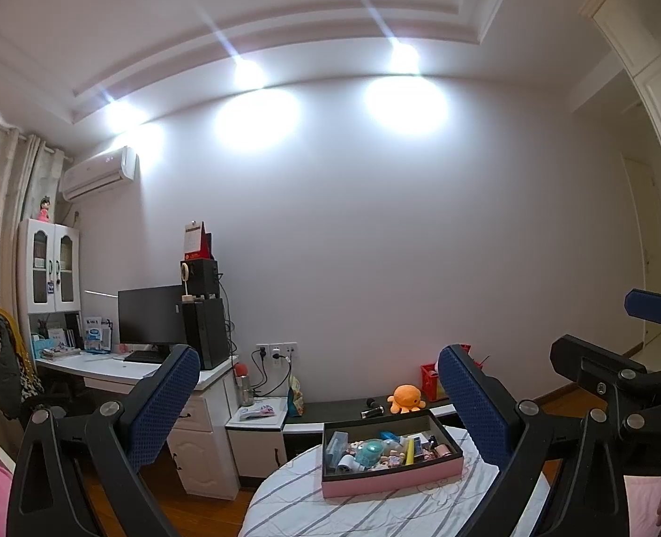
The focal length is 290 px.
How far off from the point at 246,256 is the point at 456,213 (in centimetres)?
132.9

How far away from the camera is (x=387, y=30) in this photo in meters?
1.327

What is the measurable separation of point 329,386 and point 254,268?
837mm

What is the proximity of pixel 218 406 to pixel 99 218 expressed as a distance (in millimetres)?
1777

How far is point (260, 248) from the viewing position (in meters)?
1.686

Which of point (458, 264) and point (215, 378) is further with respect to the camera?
point (458, 264)

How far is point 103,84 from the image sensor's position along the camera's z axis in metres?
1.254

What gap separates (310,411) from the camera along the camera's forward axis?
4.845ft

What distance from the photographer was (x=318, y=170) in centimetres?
171.6

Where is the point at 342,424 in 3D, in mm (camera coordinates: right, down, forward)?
(35, 394, 655)

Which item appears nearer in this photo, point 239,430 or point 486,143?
point 239,430

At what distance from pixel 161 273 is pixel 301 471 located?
1.645 meters

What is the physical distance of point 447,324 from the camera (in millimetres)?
1640

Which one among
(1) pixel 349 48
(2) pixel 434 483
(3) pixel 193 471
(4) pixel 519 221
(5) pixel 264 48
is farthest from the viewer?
(4) pixel 519 221

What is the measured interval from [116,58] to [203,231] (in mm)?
1433

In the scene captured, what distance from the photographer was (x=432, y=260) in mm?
1667

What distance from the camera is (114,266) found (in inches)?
67.52

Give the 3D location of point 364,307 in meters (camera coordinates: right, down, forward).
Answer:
(0.194, 0.223, 1.652)

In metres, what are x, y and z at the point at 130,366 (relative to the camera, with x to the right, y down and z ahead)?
(-1.156, 0.582, 1.319)

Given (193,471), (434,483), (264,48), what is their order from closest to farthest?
(434,483) → (193,471) → (264,48)

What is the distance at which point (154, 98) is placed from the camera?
1565mm

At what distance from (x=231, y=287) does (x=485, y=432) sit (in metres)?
1.727

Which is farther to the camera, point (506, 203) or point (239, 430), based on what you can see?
point (506, 203)
